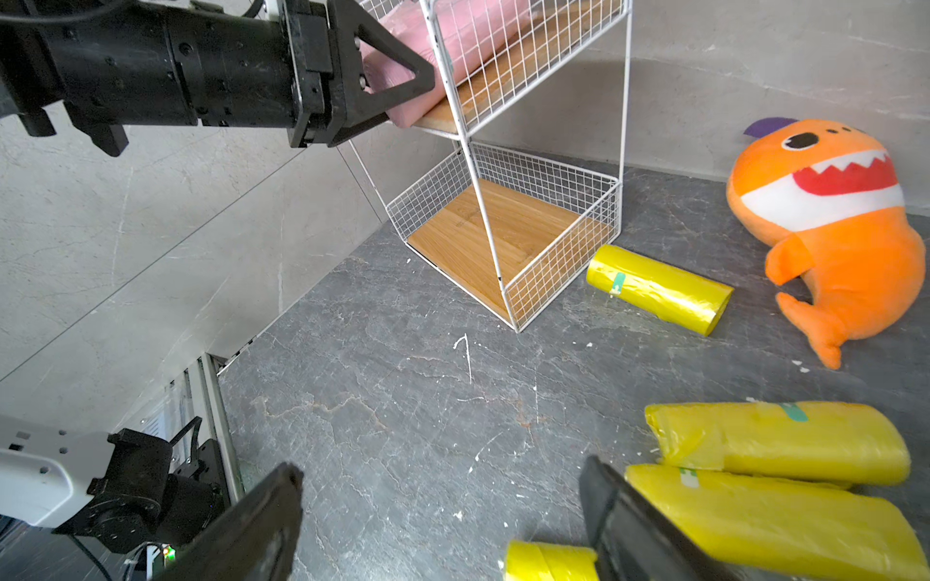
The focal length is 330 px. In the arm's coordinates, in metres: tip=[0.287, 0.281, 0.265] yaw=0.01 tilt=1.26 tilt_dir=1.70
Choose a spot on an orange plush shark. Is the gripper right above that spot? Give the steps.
Orange plush shark: pixel (815, 196)
Where the gripper would land: (544, 570)
Gap right in the picture ≈ 0.292 m
Gap up in the picture ≈ 0.234 m
Picture right, in the arm's axes = (cos(yaw), sin(yaw)) = (cos(0.01), sin(0.01)) = (1.000, 0.010)
Picture up, in the arm's axes = (-sin(yaw), cos(yaw)) = (-0.010, 1.000)
Move = gap right · picture right + gap up · picture up = 0.292 · (1.000, 0.010) + 0.234 · (-0.010, 1.000) = (0.290, 0.237) m
Target = tip + move = (0.287, 0.281) + (0.290, 0.237) = (0.577, 0.518) m
Length of the move = √(0.290² + 0.237²) = 0.375 m
Lined up (within 0.02 m)? 0.375 ≥ 0.02, so no
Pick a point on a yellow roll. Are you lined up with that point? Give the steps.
Yellow roll: pixel (686, 299)
Where the gripper would land: (544, 570)
Gap right in the picture ≈ 0.175 m
Gap up in the picture ≈ 0.188 m
Picture right, in the arm's axes = (cos(yaw), sin(yaw)) = (cos(0.01), sin(0.01)) = (1.000, 0.010)
Picture up, in the arm's axes = (-sin(yaw), cos(yaw)) = (-0.010, 1.000)
Move = gap right · picture right + gap up · picture up = 0.175 · (1.000, 0.010) + 0.188 · (-0.010, 1.000) = (0.173, 0.190) m
Target = tip + move = (0.287, 0.281) + (0.173, 0.190) = (0.460, 0.471) m
Length of the move = √(0.173² + 0.190²) = 0.257 m
Lined up (within 0.02 m)? 0.257 ≥ 0.02, so no
